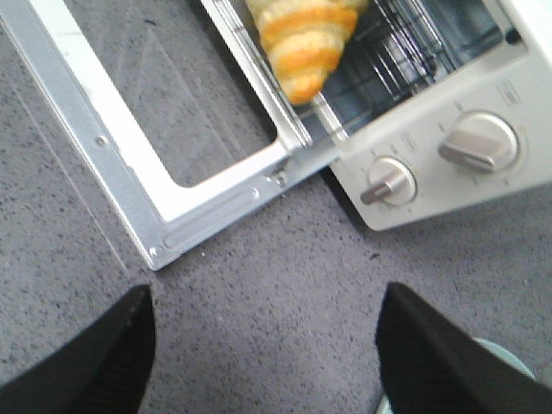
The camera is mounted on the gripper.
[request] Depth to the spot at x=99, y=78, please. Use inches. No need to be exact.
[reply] About 12 in from the camera.
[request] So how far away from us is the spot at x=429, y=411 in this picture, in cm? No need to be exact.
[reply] The depth is 9 cm.
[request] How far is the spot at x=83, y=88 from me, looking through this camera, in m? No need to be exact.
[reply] I'd say 0.29 m.
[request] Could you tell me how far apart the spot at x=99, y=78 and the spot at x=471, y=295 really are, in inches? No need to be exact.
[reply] Somewhere around 14 in.
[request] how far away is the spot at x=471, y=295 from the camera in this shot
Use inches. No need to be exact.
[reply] Approximately 17 in.
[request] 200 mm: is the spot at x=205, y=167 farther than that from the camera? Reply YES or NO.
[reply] YES
